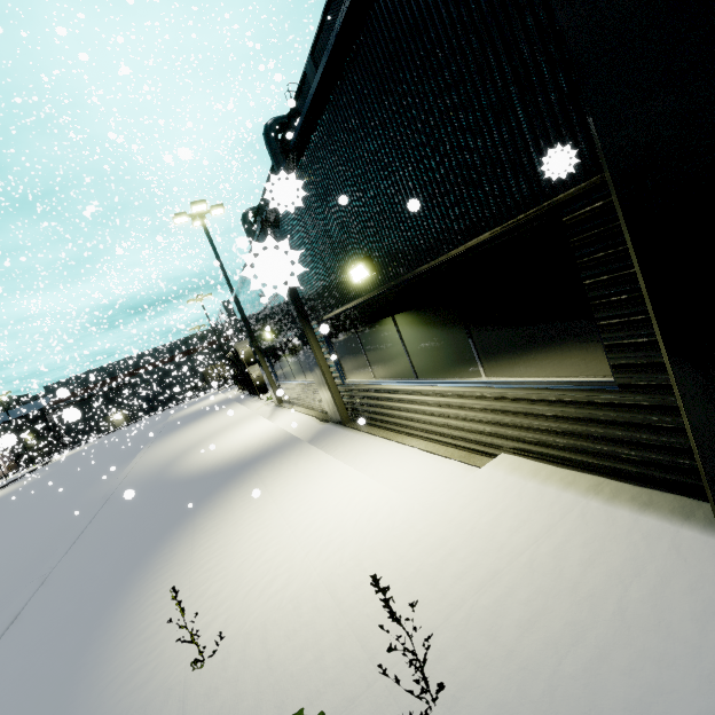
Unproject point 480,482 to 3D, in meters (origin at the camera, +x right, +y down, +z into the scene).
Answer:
(1.34, 1.36, 3.99)

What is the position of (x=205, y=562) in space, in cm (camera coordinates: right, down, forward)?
(-193, 260, 470)

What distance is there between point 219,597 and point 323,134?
5.79m

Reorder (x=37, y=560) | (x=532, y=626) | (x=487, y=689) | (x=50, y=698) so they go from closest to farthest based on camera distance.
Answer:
(x=487, y=689) < (x=532, y=626) < (x=50, y=698) < (x=37, y=560)

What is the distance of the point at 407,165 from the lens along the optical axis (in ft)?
12.8

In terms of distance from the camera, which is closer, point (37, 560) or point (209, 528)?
point (209, 528)

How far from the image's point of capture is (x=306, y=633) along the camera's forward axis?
2928 millimetres

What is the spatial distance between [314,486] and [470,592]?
11.0 feet

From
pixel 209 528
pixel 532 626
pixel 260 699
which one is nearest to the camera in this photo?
pixel 532 626

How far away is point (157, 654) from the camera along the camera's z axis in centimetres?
339

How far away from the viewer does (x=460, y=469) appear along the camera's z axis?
187 inches

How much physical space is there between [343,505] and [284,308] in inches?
231

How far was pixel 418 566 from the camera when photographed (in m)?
3.13

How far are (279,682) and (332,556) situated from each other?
123 centimetres

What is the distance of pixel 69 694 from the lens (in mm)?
3321

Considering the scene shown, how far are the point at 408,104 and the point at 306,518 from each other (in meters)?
4.84

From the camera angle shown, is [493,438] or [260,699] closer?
[260,699]

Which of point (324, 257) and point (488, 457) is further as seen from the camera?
point (324, 257)

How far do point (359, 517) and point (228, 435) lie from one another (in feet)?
32.5

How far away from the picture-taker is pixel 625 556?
2471 mm

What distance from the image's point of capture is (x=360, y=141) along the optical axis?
174 inches

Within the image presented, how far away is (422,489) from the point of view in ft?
15.1

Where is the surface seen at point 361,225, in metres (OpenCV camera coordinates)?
(0.06, -1.86, 5.12)
